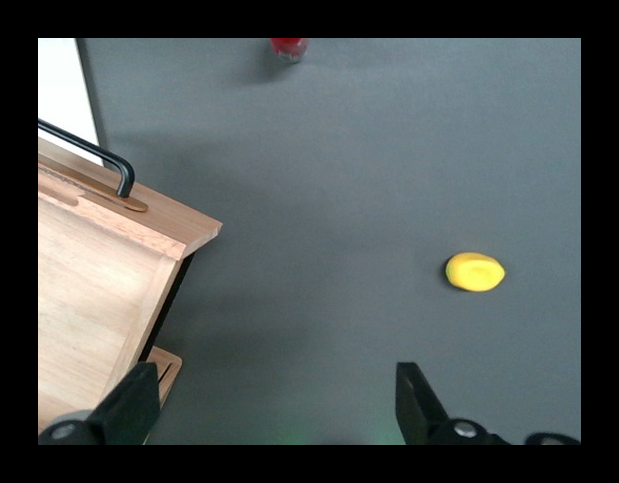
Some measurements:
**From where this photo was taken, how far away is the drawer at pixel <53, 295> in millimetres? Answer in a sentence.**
The image puts the drawer at pixel <53, 295> at a depth of 424 mm.

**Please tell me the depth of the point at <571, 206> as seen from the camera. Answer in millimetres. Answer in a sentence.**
The image puts the point at <571, 206> at a depth of 629 mm.

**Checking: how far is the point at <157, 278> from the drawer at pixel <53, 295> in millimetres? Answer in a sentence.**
The drawer at pixel <53, 295> lies at a distance from the point at <157, 278> of about 157 mm.

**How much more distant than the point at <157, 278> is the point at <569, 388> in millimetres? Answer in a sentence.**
In this image, the point at <569, 388> is behind the point at <157, 278> by roughly 339 mm.

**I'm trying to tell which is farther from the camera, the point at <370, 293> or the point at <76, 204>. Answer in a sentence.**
From the camera's viewpoint, the farther of the point at <370, 293> and the point at <76, 204> is the point at <370, 293>.

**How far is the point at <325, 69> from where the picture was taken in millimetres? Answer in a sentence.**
The z-distance from the camera to the point at <325, 69> is 576 mm.

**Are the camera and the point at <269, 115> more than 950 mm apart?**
no

